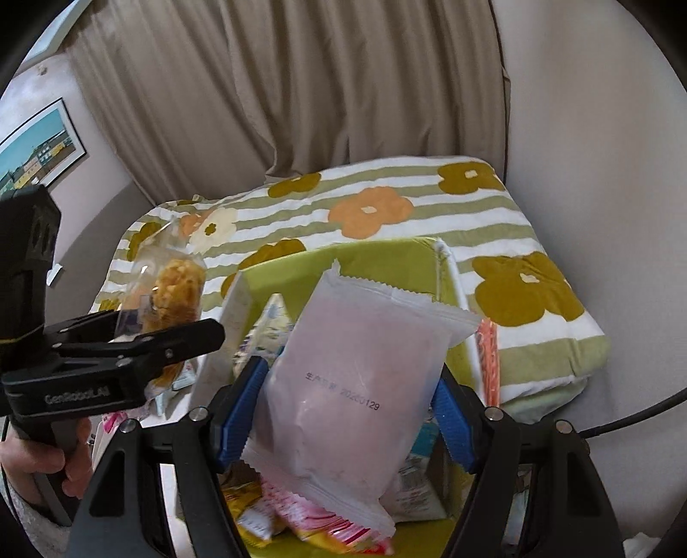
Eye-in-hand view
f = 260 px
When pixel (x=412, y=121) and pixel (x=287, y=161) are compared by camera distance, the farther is pixel (x=287, y=161).
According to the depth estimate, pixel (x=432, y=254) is 287 millimetres from the camera.
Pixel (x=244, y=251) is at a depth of 896 millimetres.
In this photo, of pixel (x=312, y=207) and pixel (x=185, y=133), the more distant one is pixel (x=185, y=133).
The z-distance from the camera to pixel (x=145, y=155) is 1145 millimetres.
